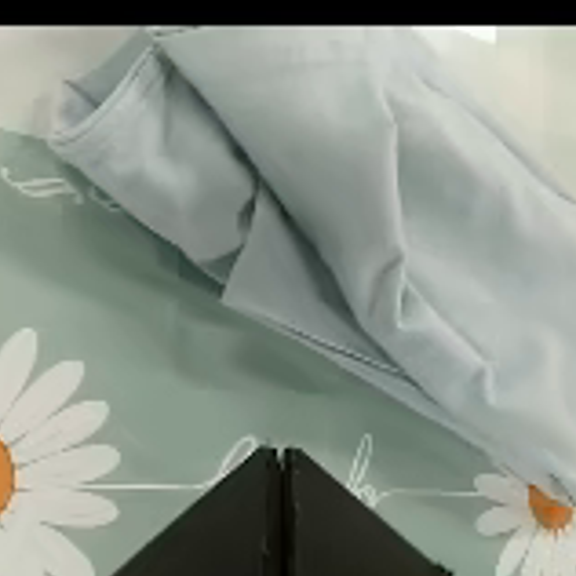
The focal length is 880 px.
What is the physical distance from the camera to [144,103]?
0.364 m

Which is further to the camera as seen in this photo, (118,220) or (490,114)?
(490,114)

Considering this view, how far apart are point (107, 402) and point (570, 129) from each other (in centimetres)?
34.9

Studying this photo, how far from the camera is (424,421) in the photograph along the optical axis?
17.43 inches

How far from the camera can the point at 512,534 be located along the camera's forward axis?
0.465 metres

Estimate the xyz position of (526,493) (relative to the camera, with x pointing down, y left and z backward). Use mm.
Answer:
(114, -132, -476)

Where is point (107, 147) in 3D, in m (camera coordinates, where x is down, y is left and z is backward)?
(-0.057, 0.073, -0.359)

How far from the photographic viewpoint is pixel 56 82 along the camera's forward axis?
1.197 feet

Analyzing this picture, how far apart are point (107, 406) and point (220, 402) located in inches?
2.05

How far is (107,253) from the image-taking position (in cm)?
36.3

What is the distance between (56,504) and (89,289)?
0.282 ft

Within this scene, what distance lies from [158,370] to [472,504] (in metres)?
0.191

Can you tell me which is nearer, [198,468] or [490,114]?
[198,468]

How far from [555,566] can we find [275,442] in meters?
0.200

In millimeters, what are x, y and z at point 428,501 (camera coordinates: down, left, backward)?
(108, -71, -435)

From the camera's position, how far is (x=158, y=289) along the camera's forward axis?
373 millimetres

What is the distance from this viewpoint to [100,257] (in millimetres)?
361

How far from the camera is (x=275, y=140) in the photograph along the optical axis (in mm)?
361

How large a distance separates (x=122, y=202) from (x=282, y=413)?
118 mm

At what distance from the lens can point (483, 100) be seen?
0.507 metres
